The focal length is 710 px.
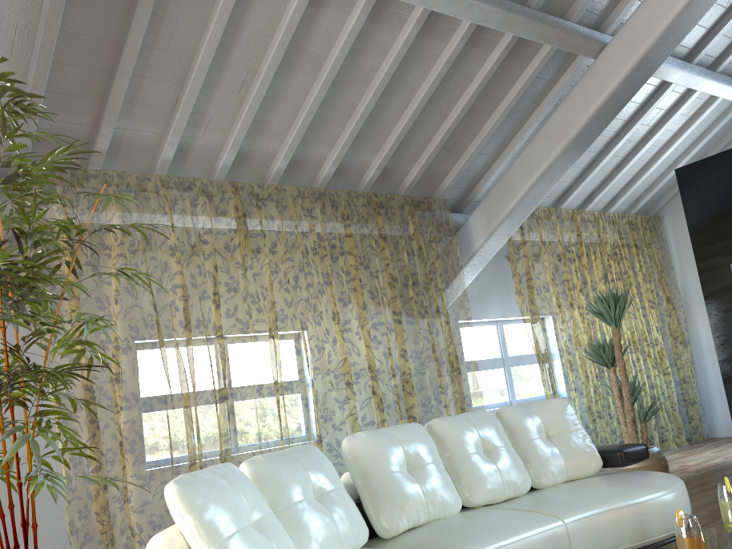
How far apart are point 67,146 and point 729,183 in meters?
5.37

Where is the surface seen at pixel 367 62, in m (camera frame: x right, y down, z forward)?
(0.01, -1.43, 4.81)

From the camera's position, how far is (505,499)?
3.20 metres

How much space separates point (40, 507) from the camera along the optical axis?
15.1 ft

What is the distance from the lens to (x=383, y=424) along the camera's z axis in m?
13.2

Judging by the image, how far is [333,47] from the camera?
4.58 meters

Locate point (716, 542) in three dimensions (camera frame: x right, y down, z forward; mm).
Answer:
(1144, 873, 2300)

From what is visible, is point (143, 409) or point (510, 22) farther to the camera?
point (143, 409)

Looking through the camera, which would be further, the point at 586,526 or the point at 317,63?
the point at 317,63

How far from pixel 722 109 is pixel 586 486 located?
5.41 metres

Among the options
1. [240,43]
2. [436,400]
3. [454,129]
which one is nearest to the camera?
[240,43]

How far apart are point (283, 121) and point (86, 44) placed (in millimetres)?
1416

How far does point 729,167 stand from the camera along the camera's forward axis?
6065 millimetres

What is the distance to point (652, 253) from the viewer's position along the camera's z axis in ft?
69.7

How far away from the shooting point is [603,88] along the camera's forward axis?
5.23 m

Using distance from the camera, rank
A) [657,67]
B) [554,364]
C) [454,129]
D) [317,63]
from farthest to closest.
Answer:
[554,364] → [454,129] → [657,67] → [317,63]

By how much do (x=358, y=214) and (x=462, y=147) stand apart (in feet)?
16.4

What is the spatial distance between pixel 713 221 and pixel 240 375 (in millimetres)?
6333

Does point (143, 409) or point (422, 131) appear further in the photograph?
point (143, 409)

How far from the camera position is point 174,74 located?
4.28m

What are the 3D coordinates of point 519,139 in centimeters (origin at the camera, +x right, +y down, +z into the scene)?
(132, -116, 611)

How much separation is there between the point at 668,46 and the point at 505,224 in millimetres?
1857

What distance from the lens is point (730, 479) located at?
5122 mm
